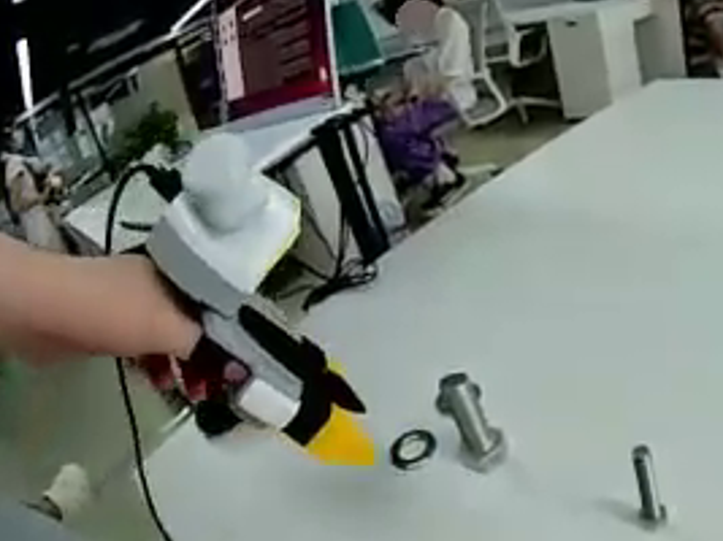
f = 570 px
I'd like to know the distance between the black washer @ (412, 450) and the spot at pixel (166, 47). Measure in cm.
The distance is about 598.9 centimetres.

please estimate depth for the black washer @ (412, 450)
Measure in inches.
About 15.5 inches.

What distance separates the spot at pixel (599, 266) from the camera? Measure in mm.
Approximately 500 millimetres.

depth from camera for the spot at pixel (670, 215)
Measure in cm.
Approximately 53.4 centimetres.

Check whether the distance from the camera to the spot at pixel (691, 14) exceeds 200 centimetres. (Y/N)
Y

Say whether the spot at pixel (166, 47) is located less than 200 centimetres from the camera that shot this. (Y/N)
N

